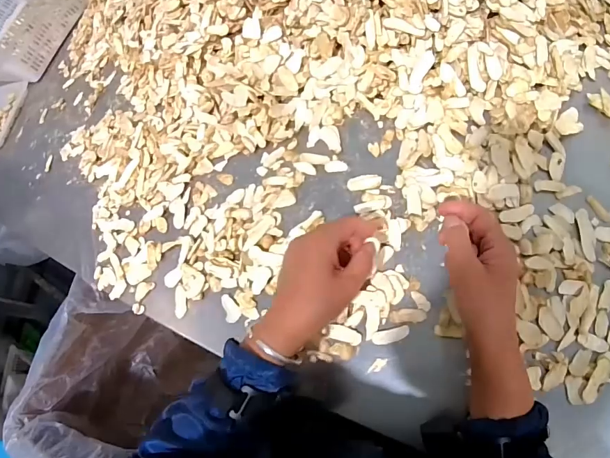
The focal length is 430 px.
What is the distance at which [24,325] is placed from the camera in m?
1.792

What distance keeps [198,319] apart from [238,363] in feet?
0.602

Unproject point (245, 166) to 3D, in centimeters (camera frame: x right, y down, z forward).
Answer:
(-8.0, -8.5, 57.1)

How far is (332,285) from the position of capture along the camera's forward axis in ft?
1.226

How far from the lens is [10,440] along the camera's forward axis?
59.8 centimetres

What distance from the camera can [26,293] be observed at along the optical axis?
2.022 meters

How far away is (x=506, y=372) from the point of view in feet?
1.018

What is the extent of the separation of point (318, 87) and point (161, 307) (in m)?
0.367

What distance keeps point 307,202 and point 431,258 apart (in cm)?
16.4

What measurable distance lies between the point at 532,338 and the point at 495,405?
10.2 centimetres

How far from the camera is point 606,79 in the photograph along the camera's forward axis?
0.433 metres

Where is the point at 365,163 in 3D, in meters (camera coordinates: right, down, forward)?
(0.073, -0.079, 0.506)

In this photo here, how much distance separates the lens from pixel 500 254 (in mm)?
335

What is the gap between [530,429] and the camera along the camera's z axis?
297 millimetres

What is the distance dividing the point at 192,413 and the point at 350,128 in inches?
14.93

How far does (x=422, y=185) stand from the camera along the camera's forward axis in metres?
0.465

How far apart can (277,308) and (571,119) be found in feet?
1.327

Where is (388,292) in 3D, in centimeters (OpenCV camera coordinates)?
(8.9, 6.6, 44.3)
